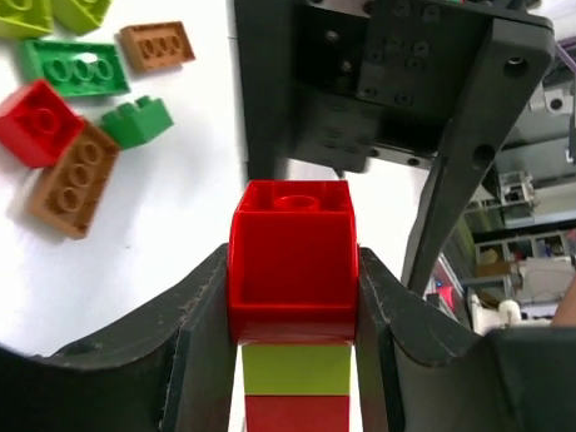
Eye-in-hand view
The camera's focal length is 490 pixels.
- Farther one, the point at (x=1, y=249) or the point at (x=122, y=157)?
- The more distant is the point at (x=122, y=157).
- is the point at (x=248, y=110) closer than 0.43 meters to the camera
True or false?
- true
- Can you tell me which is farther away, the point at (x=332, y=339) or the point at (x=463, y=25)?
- Probably the point at (x=463, y=25).
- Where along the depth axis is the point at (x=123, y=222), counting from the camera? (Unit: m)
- Close to 0.312 meters.
